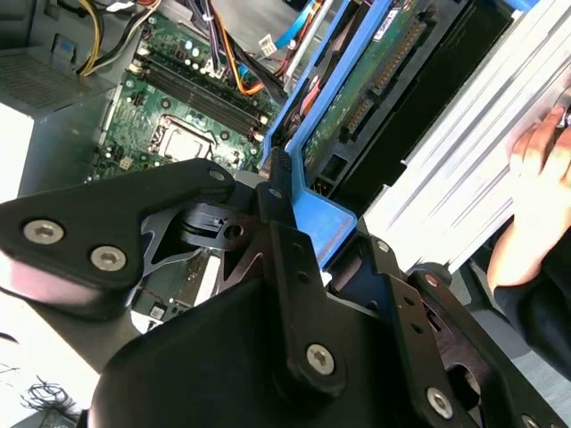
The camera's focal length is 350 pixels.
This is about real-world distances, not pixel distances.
The point at <368, 225> from the point at <139, 312>, distance? A rough figure will do. Reply in plain English.
The 3D distance between the point at <368, 225> and the point at <139, 312> comes to 12in.

What depth would a depth sensor at the camera report for the point at <533, 165>? A rough figure will do. Reply in plain English.
In camera coordinates, the point at <533, 165> has a depth of 16in.

depth of the point at <139, 312>
A rough figure will do. Reply in plain English.
Measured from the camera, the point at <139, 312> is 14in away.

How far is the point at <430, 363> from where the picture was taken? A rough figure will do. Reply in plain English.
The point at <430, 363> is at a depth of 3in.

Could you estimate how far the point at <70, 168> is from the camera? A rough figure will do. Reply in plain English.
In this image, the depth of the point at <70, 168> is roughly 15in.

